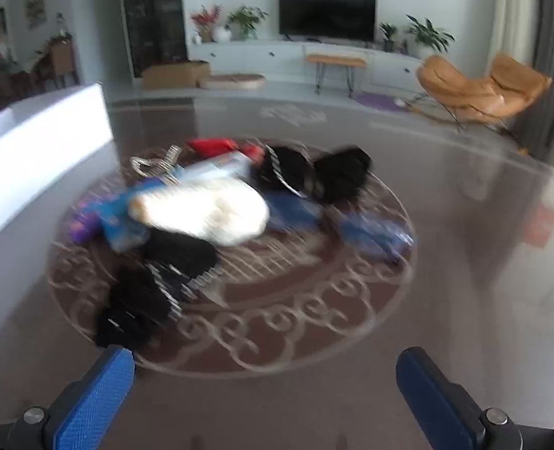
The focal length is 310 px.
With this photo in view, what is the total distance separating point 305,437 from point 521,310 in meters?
0.21

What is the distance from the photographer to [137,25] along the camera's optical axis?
2.70 m

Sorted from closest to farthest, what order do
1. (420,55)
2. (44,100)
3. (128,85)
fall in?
(44,100) → (420,55) → (128,85)

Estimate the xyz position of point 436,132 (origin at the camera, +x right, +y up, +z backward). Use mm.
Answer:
(288, 174, -495)

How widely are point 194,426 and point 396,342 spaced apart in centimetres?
13.9

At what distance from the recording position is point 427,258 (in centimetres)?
24.8

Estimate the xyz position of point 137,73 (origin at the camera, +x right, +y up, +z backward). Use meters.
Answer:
(-1.577, 1.803, -3.042)

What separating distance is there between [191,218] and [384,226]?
0.545 feet

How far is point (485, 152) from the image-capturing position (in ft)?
1.47

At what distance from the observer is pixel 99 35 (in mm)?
3302

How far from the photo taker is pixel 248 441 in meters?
0.14

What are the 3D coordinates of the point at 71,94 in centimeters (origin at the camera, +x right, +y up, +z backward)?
(-29.3, 19.9, -35.1)

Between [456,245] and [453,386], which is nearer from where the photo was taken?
[453,386]

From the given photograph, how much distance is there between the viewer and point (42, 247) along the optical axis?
0.860 feet

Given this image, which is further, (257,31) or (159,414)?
(257,31)

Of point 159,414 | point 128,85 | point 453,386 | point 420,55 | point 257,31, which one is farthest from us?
point 128,85

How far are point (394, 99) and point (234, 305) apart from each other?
257.4 centimetres

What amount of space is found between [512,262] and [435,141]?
0.28 meters

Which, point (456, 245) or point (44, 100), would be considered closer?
point (456, 245)

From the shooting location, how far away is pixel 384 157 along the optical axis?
1.291 ft

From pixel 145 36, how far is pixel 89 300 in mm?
3597

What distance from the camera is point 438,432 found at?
0.07m

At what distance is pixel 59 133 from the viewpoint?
339 mm
